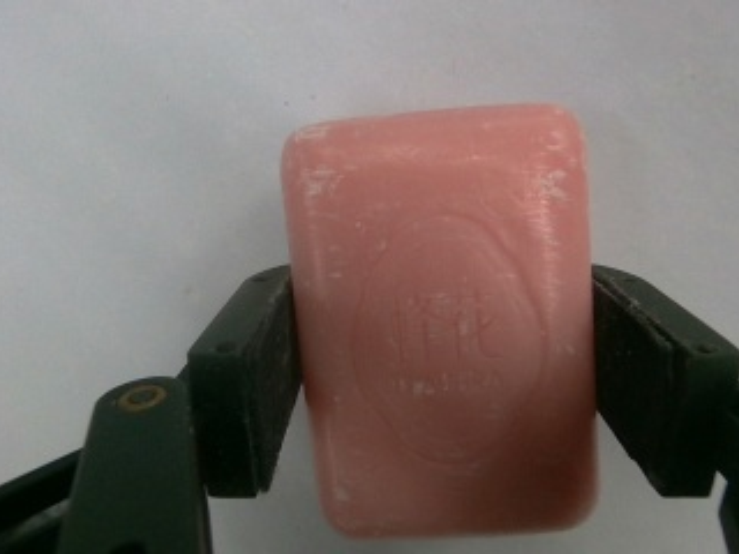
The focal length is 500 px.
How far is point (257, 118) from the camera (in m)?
0.11
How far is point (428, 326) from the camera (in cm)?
7.6
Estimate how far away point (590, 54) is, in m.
0.10
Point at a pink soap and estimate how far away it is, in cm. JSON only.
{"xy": [437, 197], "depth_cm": 7.3}
